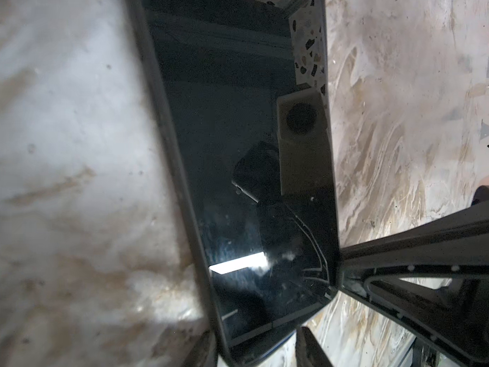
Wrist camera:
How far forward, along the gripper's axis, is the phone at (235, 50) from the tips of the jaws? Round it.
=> 4 centimetres.
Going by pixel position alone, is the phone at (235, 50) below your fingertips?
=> No.
